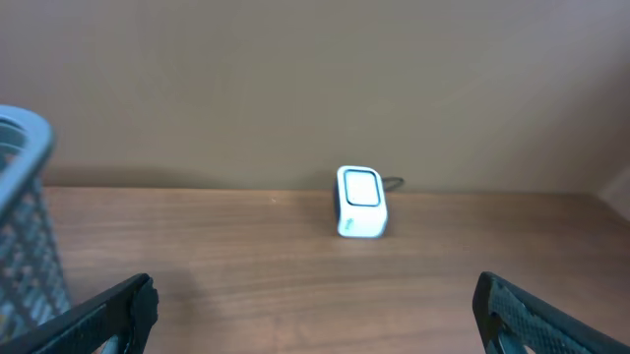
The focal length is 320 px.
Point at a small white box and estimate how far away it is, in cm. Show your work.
Position in the image: (359, 193)
Endpoints: (360, 166), (360, 237)
Size in pixels = 237 - 166 = 71 px
True size ≈ 14.0 cm
Distance from the camera = focal length * true size / size in pixels = 320 * 14.0 / 71 = 63.1 cm
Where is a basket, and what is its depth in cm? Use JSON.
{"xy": [33, 290], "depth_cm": 28.6}
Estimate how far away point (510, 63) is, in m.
0.602
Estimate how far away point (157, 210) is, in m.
0.589
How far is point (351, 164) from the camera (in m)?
0.698
